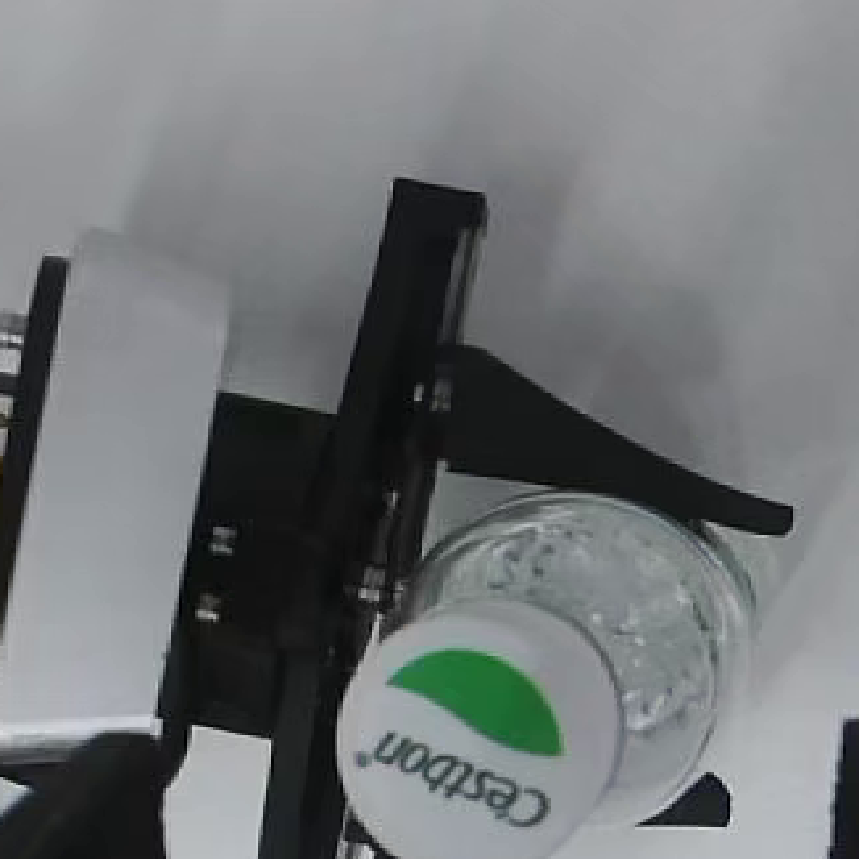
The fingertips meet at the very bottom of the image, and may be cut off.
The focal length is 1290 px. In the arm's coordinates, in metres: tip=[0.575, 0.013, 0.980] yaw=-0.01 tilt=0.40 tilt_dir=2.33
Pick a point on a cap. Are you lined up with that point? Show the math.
Cap: at (483, 723)
Going straight down, the gripper lands at: (562, 749)
Gap right in the image ≈ -0.009 m
Gap up in the image ≈ 0.003 m
Image right, in the arm's axes = (cos(yaw), sin(yaw)) = (cos(-0.01), sin(-0.01)) = (1.000, -0.010)
Image up, in the arm's axes = (-sin(yaw), cos(yaw)) = (0.010, 1.000)
Move = gap right × image right + gap up × image up = -0.009 × (1.000, -0.010) + 0.003 × (0.010, 1.000) = (-0.009, 0.003) m
Target = tip + move = (0.575, 0.013) + (-0.009, 0.003) = (0.566, 0.016) m
Distance to move = √((-0.009)² + 0.003²) = 0.009 m
Lined up (within 0.02 m)? 0.009 < 0.02, so yes
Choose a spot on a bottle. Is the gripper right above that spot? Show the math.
Bottle: at (557, 675)
Going straight down, the gripper lands at: (562, 749)
Gap right in the image ≈ -0.001 m
Gap up in the image ≈ 0.008 m
Image right, in the arm's axes = (cos(yaw), sin(yaw)) = (cos(-0.01), sin(-0.01)) = (1.000, -0.010)
Image up, in the arm's axes = (-sin(yaw), cos(yaw)) = (0.010, 1.000)
Move = gap right × image right + gap up × image up = -0.001 × (1.000, -0.010) + 0.008 × (0.010, 1.000) = (-0.001, 0.008) m
Target = tip + move = (0.575, 0.013) + (-0.001, 0.008) = (0.574, 0.021) m
Distance to move = √((-0.001)² + 0.008²) = 0.008 m
Lined up (within 0.02 m)? 0.008 < 0.02, so yes
